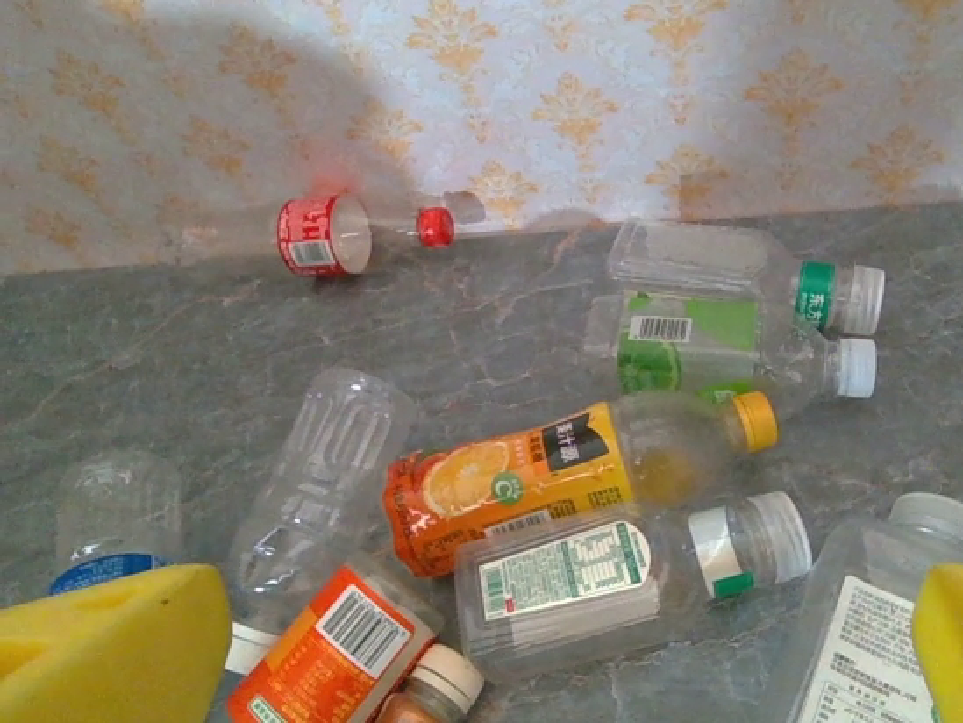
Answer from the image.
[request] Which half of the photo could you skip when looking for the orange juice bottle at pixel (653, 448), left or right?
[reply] Left
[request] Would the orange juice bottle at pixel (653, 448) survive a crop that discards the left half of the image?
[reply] Yes
